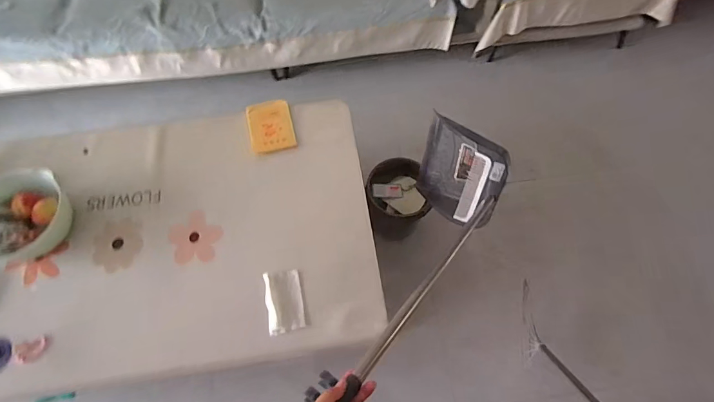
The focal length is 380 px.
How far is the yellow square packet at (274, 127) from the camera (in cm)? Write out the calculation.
Opposite edges: (264, 102), (275, 151)
Physical size ≈ 16.6 cm
Apparent size = √((275 − 264)² + (151 − 102)²) = 50 px
Distance from the camera = focal length × physical size / apparent size = 380 × 16.6 / 50 = 126.2 cm
